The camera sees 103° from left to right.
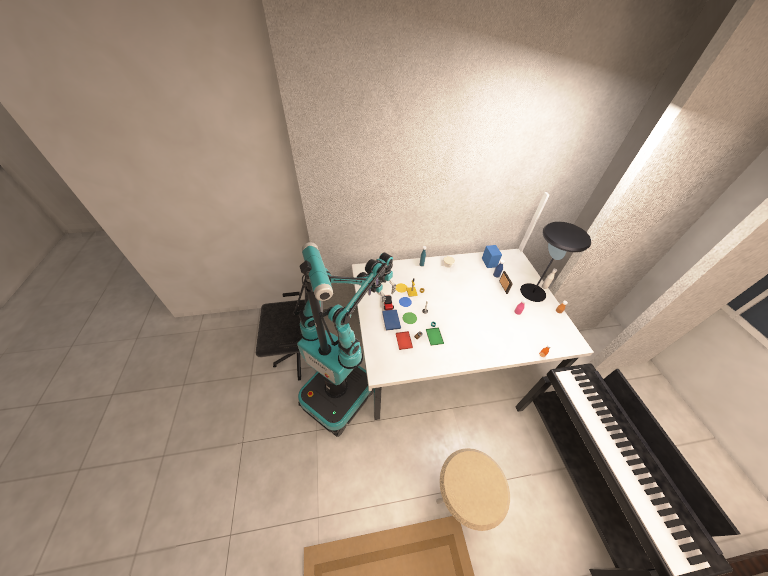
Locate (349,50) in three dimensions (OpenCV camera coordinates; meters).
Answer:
(-0.196, -1.350, 1.725)

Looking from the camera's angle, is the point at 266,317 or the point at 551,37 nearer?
the point at 551,37

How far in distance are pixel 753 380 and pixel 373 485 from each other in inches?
119.13

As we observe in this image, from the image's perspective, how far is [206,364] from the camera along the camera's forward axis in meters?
2.954

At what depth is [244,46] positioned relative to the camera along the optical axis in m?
1.759

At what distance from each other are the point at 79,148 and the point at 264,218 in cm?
119.5

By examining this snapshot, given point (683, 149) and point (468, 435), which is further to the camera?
point (468, 435)

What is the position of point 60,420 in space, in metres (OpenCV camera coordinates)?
(-2.746, 1.125, 2.575)

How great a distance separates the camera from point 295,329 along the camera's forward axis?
2600mm

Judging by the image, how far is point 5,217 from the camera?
347.4cm

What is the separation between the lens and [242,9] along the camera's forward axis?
5.399ft

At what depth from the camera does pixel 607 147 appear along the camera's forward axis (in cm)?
246.5

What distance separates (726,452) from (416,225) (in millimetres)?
3237

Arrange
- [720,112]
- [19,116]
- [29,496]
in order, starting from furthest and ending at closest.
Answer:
[29,496], [19,116], [720,112]

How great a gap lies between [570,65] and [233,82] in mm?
2151

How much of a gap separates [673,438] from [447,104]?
3.310 meters

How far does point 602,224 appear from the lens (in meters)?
2.141

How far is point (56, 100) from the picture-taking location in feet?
5.897

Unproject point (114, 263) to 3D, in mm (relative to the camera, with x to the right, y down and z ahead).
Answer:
(-3415, -310, 3845)

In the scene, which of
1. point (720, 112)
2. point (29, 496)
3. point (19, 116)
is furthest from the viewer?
point (29, 496)

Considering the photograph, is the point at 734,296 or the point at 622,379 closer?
the point at 622,379

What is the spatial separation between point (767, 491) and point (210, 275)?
4.962 meters

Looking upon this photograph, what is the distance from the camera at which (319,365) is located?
6.919 ft
